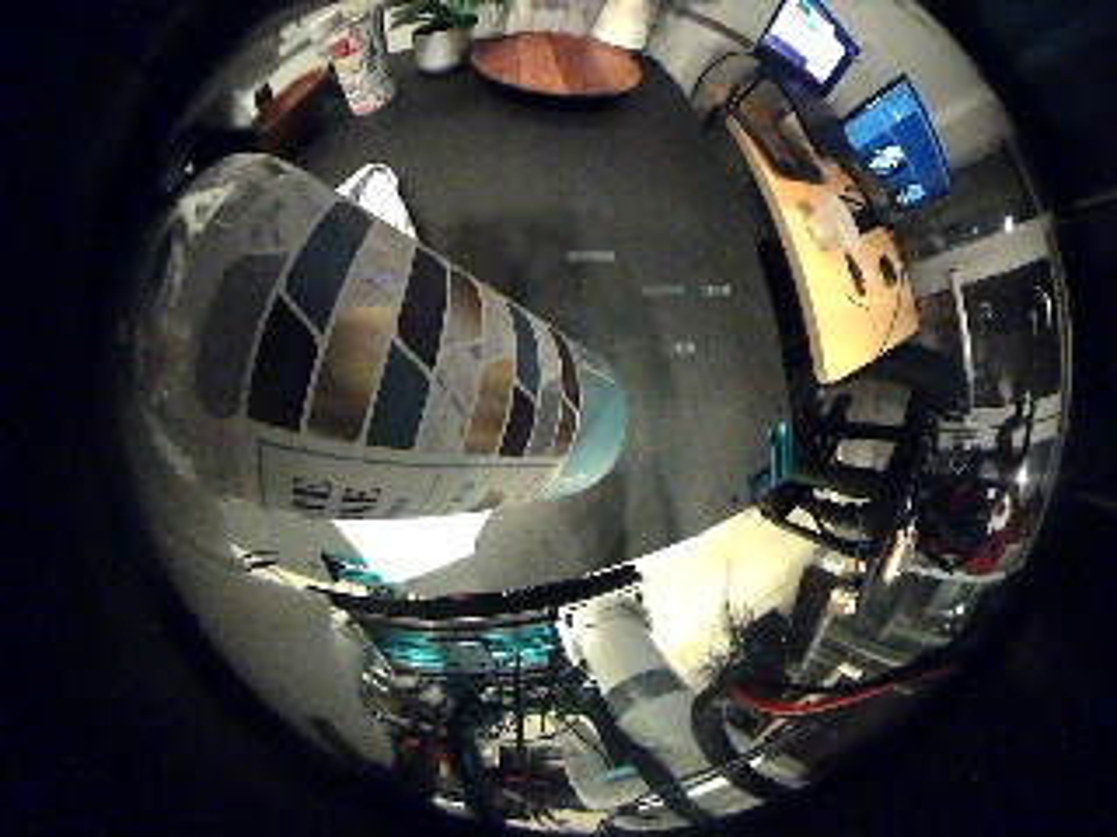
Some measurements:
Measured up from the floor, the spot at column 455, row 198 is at zero millimetres.
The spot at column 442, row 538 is twenty-one millimetres above the floor.
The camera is two hundred thirty-five millimetres above the floor.
